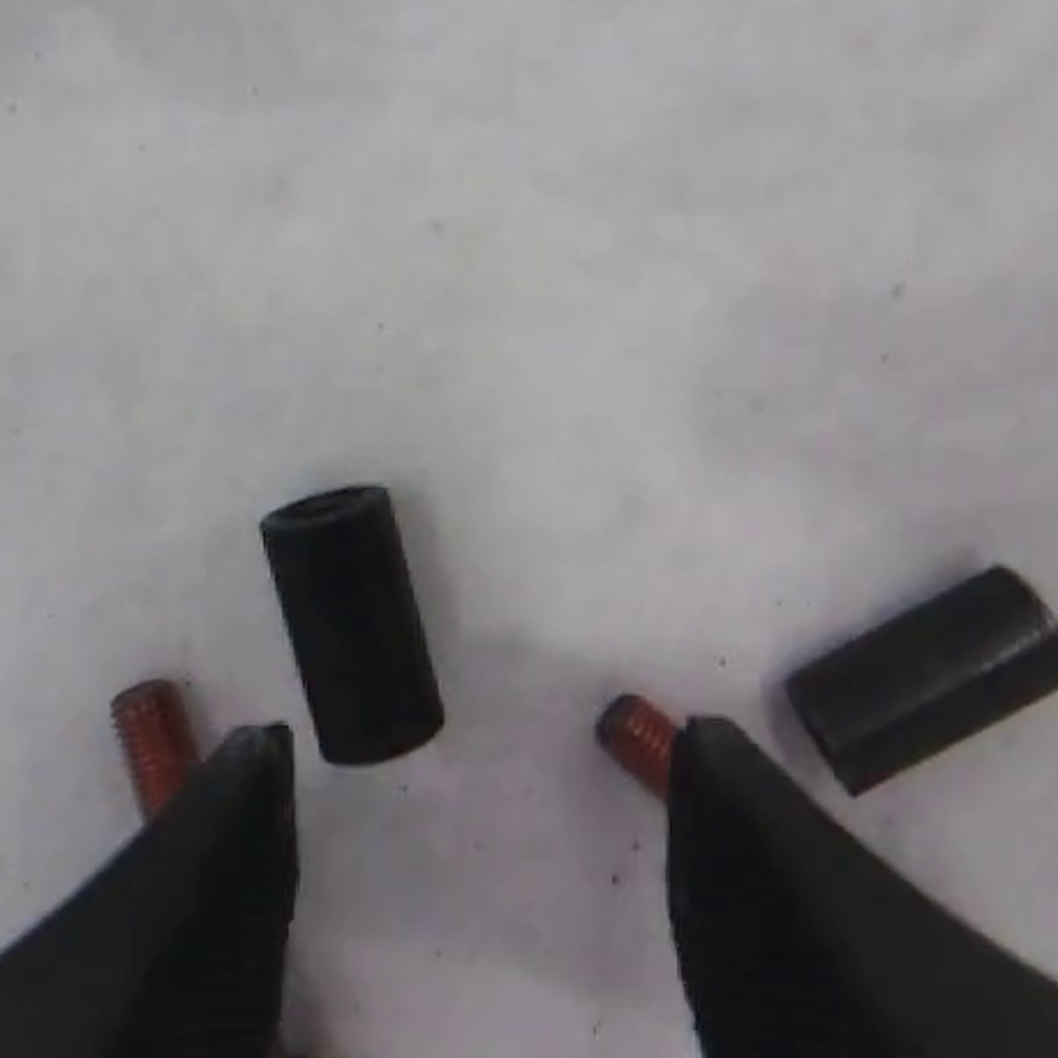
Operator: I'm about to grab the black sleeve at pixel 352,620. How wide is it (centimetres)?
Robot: ~1.7 cm
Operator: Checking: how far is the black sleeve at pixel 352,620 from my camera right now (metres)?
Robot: ~0.148 m
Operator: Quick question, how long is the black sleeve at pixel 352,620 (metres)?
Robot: ~0.038 m
